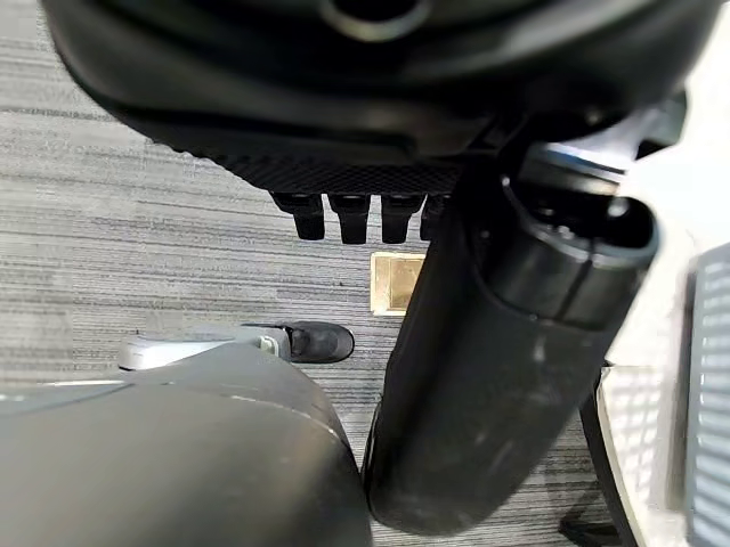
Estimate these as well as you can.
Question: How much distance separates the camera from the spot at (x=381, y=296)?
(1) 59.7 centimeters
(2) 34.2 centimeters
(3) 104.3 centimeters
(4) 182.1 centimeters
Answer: 1

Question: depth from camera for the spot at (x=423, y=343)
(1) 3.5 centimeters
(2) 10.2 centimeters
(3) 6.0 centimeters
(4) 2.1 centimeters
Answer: 3

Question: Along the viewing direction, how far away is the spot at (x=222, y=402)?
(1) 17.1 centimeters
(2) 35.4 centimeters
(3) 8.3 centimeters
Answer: 3

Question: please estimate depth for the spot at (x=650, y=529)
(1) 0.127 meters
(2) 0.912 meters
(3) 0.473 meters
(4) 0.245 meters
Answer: 4

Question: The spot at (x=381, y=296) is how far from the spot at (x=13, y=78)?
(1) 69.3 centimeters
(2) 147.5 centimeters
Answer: 1

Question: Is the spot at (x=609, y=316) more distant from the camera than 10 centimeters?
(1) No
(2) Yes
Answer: 1

